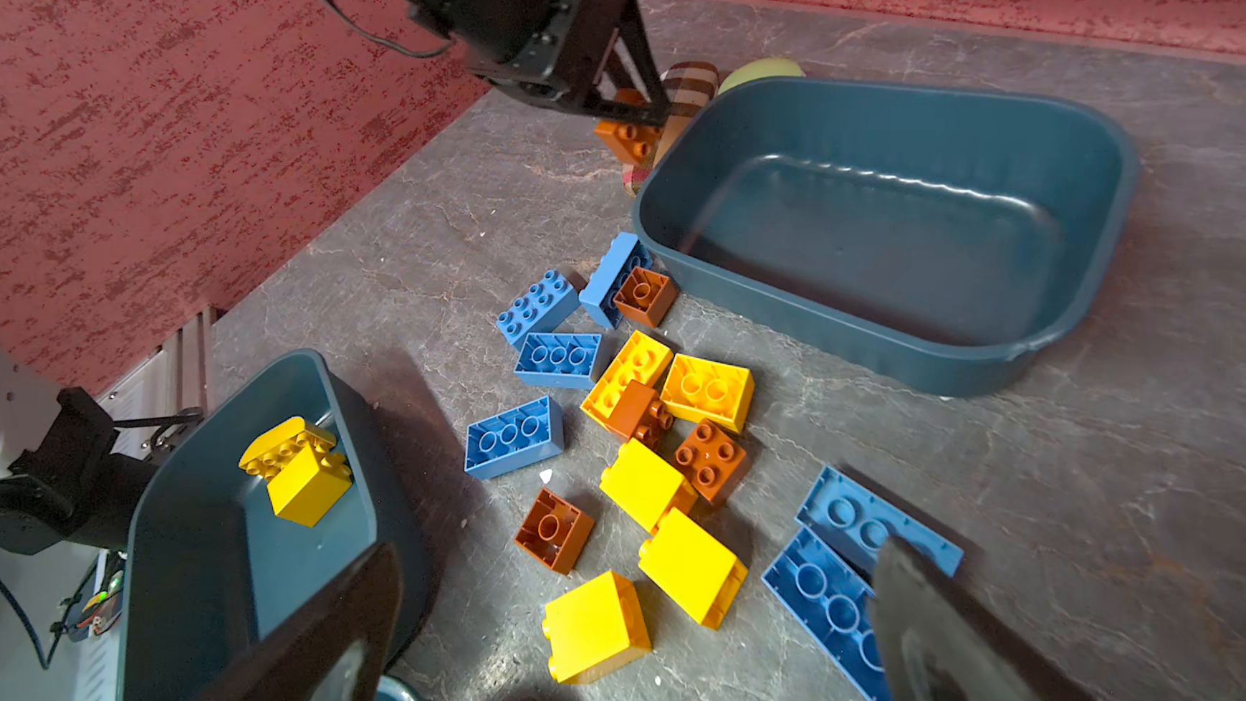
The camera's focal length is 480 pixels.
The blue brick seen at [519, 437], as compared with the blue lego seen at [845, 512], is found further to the left in the image.
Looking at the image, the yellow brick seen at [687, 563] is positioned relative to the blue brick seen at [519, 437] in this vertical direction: down.
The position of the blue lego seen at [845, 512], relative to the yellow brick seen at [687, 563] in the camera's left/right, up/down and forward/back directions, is 0.078 meters right, 0.019 meters up and 0.008 meters forward.
